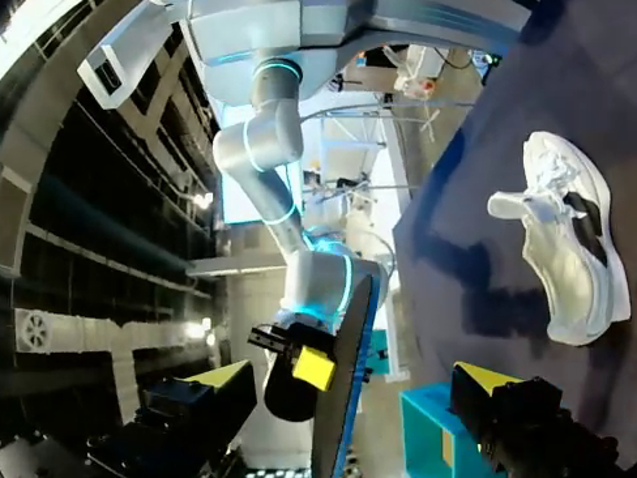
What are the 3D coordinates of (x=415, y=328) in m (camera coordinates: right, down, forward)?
(0.361, 0.335, 0.952)

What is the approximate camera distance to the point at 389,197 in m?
3.20

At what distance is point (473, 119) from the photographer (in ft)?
1.64

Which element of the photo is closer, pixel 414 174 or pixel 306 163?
pixel 414 174

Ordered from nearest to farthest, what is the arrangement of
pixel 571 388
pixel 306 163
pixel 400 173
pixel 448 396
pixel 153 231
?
pixel 571 388
pixel 448 396
pixel 400 173
pixel 306 163
pixel 153 231

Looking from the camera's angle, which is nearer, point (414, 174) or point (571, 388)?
point (571, 388)

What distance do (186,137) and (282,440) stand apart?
27.911 feet

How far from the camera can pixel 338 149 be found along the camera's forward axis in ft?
12.15

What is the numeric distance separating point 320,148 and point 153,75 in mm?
3452

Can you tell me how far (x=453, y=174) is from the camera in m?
0.62

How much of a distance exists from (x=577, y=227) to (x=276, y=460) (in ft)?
30.74

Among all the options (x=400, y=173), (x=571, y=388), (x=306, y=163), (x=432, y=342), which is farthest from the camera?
(x=306, y=163)

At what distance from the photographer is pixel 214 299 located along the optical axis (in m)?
7.36

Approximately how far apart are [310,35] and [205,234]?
727.6 centimetres

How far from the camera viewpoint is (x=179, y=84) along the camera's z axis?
14.413 feet

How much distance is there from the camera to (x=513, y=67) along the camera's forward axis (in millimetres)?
330

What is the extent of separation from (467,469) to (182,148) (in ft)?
22.38

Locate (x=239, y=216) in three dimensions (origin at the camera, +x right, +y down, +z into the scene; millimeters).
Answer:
(-647, -191, 2194)

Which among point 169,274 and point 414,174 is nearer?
point 414,174

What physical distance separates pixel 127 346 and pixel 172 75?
5.17 metres

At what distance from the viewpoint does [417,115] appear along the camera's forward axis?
251.2 centimetres

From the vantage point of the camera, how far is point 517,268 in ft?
1.32

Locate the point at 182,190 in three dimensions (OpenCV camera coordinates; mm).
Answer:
(-3205, -1180, 5850)
